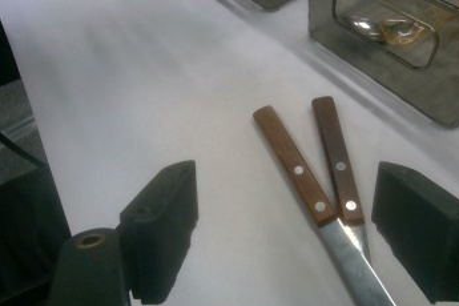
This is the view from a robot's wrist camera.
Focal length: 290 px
Determine the distance from the brown wooden handle @ <300, 173> to the brown-handled knife @ <362, 281>.
A. 6 in
B. 4 in
C. 3 in
C.
The brown-handled knife @ <362, 281> and the brown wooden handle @ <300, 173>: which is further from the camera?
A. the brown wooden handle
B. the brown-handled knife
A.
